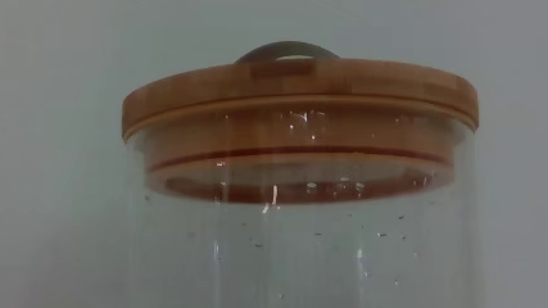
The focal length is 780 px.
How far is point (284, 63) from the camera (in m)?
0.271
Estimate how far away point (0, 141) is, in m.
0.426
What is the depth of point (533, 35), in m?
0.543
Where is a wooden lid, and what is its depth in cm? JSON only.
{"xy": [249, 84], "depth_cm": 27.2}
